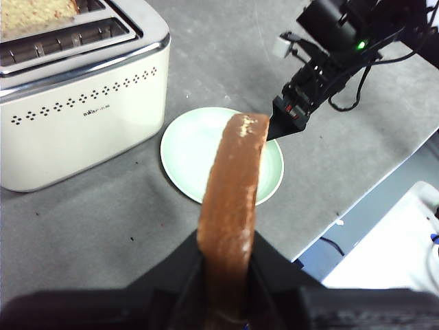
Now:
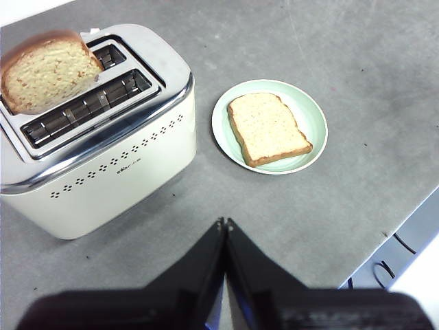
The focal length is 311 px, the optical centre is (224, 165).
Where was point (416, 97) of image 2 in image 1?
[364, 104]
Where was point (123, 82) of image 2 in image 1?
[99, 30]
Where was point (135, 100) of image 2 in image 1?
[110, 42]
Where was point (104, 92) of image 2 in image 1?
[79, 35]
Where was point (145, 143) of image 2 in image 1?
[117, 87]
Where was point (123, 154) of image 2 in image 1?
[93, 93]
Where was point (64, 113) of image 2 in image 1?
[35, 47]
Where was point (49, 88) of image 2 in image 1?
[22, 20]
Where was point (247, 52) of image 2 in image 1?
[217, 48]
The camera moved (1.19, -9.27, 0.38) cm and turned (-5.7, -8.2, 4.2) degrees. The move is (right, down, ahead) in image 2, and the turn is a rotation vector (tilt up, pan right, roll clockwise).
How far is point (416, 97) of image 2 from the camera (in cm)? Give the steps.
Match in image 1: (364, 104)
Lens distortion: small
With the camera's turn undone = (364, 104) rotated by (5.7, 8.2, -4.2) degrees = (420, 52)
Disparity in y = 52 - 97 = -45 px
Pixels from centre = 52 - 165 = -113 px
Depth = (focal length × move down - pixels from centre × move ahead) / disparity = (311 × (-9.27) - (-113) × 0.38) / (-45) = (-2882.97 - (-42.94)) / (-45) = -2840.03 / (-45) = 63.1 cm
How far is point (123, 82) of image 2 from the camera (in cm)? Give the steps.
Match in image 1: (99, 30)
Lens distortion: small
With the camera's turn undone = (99, 30) rotated by (5.7, 8.2, -4.2) degrees = (133, 7)
Disparity in y = 7 - 82 = -75 px
Pixels from centre = 7 - 165 = -158 px
Depth = (focal length × move down - pixels from centre × move ahead) / disparity = (311 × (-9.27) - (-158) × 0.38) / (-75) = (-2882.97 - (-60.04)) / (-75) = -2822.93 / (-75) = 37.6 cm
